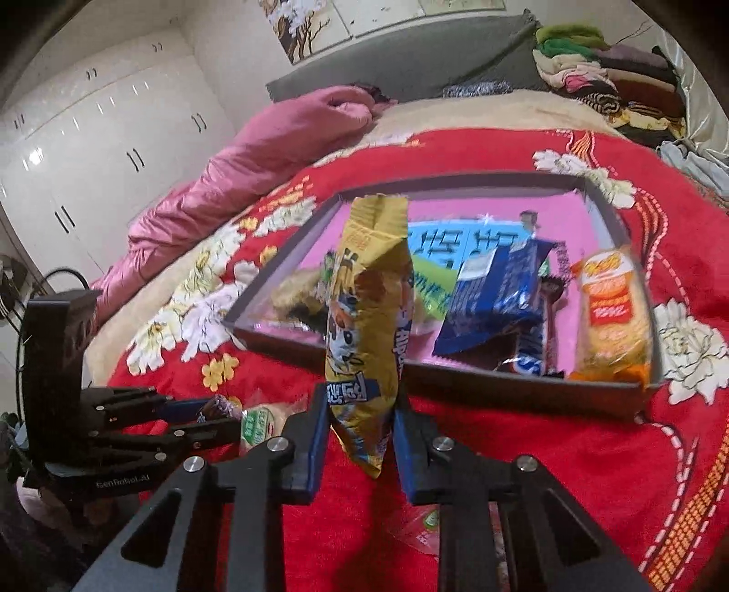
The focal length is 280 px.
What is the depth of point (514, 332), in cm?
12.6
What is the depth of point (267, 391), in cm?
18.4
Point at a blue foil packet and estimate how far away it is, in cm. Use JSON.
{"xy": [495, 298], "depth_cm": 12.3}
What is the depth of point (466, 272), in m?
0.154
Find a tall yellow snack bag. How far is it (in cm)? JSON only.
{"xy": [370, 290], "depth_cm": 7.5}
